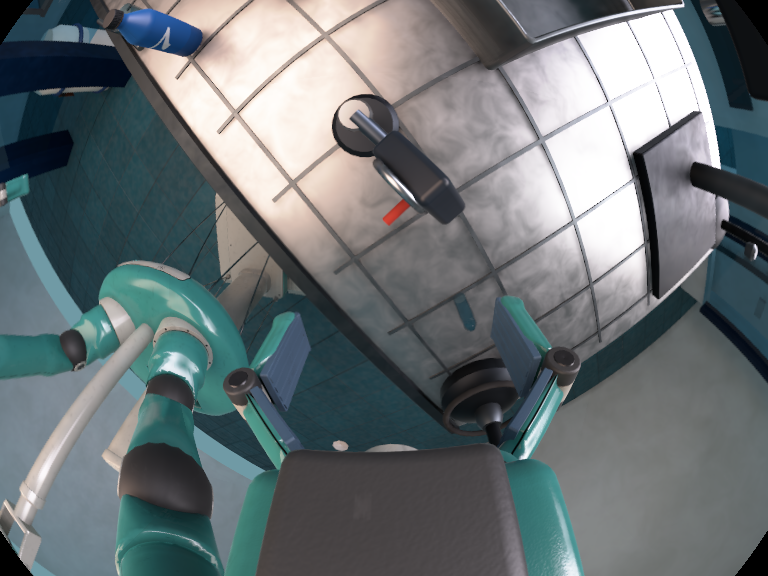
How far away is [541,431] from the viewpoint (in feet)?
0.225

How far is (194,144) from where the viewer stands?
1.242ft

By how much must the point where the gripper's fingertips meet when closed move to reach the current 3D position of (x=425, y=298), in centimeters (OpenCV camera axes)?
(7.7, 0.3, 41.3)

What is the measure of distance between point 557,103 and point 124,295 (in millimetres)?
1036

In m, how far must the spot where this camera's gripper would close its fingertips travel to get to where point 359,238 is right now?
0.374

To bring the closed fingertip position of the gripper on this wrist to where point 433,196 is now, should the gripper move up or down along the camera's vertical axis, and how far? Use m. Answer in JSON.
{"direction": "up", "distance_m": 0.096}

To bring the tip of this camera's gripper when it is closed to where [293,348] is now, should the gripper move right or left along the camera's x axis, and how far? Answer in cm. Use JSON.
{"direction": "left", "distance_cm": 4.9}

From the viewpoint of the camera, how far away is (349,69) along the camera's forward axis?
34.3cm

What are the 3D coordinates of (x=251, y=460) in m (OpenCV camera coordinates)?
(-1.728, 2.249, 2.784)

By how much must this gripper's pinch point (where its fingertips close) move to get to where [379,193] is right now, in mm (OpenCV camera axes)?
(-15, -180, 314)

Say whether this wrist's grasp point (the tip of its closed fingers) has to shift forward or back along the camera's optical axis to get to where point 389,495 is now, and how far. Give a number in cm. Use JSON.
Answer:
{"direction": "back", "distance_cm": 10.9}

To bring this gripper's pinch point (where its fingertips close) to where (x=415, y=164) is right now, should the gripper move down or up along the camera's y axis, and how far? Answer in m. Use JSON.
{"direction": "up", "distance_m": 0.128}

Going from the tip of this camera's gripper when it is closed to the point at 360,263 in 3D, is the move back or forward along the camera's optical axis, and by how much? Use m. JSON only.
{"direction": "forward", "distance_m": 0.373}

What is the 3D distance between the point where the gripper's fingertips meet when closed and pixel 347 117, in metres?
0.243

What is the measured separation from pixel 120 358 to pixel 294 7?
78.4 cm

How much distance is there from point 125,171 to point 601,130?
2.323m

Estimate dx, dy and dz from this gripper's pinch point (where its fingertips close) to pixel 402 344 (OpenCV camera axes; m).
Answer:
(0.035, 0.109, 0.473)

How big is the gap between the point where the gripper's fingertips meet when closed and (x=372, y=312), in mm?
434

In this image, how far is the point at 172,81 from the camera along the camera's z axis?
317 millimetres

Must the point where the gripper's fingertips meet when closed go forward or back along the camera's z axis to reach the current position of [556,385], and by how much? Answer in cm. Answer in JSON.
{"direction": "back", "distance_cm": 5.5}
